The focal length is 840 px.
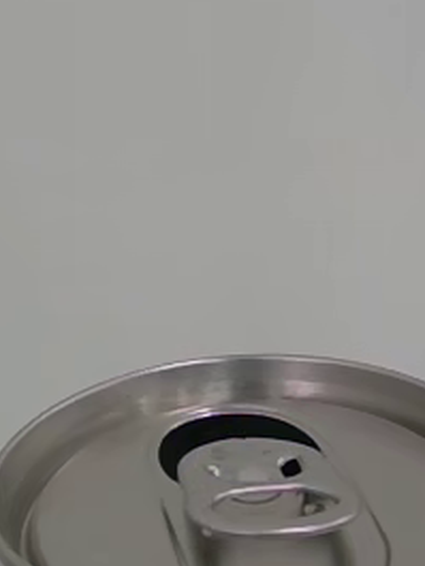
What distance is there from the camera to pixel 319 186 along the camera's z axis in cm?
33.9

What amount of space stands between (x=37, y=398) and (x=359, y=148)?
171 mm

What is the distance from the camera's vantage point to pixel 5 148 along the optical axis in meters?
0.232

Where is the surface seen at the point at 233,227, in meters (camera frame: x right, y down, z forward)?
(0.008, -0.019, 0.307)

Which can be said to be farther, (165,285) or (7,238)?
(165,285)

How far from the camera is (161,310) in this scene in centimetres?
29.2

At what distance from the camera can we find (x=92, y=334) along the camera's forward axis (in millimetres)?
271

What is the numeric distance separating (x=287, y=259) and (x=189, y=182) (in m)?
0.068

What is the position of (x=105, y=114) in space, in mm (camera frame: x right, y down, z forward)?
(-30, -47, 253)

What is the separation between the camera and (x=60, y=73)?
0.238m

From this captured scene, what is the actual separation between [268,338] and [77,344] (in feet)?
0.324

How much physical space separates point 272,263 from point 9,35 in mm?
139

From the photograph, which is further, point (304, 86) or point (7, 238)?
point (304, 86)

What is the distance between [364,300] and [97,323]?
15.9cm

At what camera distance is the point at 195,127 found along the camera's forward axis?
11.03 inches

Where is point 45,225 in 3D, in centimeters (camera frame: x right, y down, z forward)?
(-4.7, -1.5, 24.8)

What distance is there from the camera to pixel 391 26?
1.124ft

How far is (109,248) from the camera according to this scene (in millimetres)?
267

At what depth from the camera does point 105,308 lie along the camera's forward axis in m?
0.273

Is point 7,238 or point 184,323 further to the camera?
point 184,323

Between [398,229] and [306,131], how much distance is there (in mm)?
93
